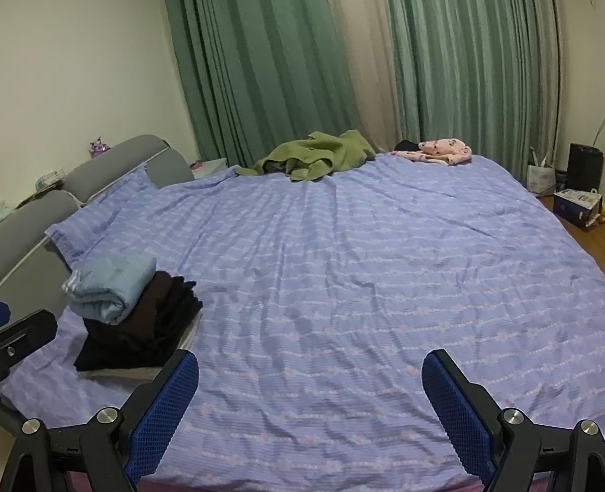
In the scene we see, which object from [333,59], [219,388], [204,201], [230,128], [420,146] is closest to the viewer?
[219,388]

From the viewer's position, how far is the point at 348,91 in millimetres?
2176

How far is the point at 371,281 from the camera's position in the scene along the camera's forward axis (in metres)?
0.768

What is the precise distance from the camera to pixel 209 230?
118.6 centimetres

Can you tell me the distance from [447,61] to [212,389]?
2511 millimetres

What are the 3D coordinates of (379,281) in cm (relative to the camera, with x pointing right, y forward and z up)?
(19.8, 76.6, -9.0)

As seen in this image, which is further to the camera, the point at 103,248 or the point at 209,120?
the point at 209,120

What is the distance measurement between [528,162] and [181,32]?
3.218 m

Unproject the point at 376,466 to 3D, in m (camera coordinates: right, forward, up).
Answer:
(0.120, 0.397, -0.358)

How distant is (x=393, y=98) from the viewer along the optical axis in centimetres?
216.5

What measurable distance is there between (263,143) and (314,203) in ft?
5.220

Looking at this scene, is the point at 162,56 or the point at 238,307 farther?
the point at 162,56

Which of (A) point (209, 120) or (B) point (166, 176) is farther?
(A) point (209, 120)

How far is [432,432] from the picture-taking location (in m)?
0.416

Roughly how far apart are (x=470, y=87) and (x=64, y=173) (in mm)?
2860

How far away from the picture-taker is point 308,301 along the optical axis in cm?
75.4

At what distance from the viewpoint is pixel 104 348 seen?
0.623 metres

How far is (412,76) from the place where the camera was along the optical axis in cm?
200.5

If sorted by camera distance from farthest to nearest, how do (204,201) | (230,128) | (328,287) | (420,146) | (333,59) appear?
(230,128)
(333,59)
(420,146)
(204,201)
(328,287)

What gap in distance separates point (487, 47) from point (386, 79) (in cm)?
92.3

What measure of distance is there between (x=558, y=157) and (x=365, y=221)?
8.285ft

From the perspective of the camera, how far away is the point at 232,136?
2467 millimetres

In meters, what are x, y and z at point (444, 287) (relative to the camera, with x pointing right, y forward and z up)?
(0.356, 0.708, -0.100)
